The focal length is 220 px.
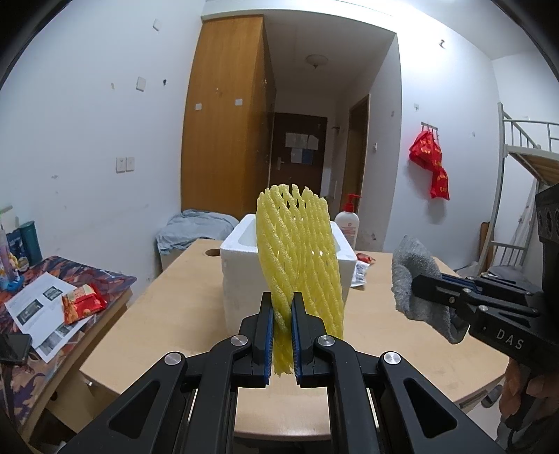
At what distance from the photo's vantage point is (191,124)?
154.5cm

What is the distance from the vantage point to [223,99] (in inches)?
57.91

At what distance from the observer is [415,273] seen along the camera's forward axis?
15.0 cm

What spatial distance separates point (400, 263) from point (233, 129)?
1772 mm

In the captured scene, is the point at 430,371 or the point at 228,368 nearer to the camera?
the point at 228,368

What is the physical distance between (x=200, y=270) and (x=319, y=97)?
4.332 meters

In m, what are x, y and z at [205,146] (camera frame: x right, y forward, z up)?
(-0.634, 1.620, 0.821)

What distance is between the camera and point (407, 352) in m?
0.292

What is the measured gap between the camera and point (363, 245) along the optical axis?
2.263m

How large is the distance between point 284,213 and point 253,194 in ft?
7.518

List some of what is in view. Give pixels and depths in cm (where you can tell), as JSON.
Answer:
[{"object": "yellow foam net sleeve", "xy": [299, 258]}, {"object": "sock", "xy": [401, 286], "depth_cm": 14.4}, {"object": "bunk bed", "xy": [538, 165]}, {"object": "side table", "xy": [116, 283], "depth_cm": 39.9}, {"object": "wooden table", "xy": [168, 314], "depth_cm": 35.1}, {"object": "white foam box", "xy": [241, 265], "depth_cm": 26.4}]

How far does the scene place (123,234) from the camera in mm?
1033

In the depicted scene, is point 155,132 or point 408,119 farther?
point 408,119

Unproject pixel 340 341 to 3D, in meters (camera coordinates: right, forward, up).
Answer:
(0.024, 0.078, -0.040)

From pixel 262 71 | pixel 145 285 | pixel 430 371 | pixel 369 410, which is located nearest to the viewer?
pixel 369 410

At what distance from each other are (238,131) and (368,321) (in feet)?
5.542

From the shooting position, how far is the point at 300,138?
387.5 cm

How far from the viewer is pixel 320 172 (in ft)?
13.435
